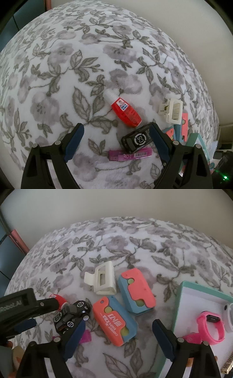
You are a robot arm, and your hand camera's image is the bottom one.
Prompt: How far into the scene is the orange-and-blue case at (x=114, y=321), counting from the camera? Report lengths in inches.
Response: Estimated at 4.7 in.

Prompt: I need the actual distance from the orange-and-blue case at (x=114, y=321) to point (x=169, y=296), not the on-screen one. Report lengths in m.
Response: Estimated: 0.094 m.

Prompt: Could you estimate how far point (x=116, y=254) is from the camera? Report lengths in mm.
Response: About 210 mm.

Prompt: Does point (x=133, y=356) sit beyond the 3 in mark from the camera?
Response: yes

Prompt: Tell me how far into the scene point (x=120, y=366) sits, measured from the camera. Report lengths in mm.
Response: 100 mm.

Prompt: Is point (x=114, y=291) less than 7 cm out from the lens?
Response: no

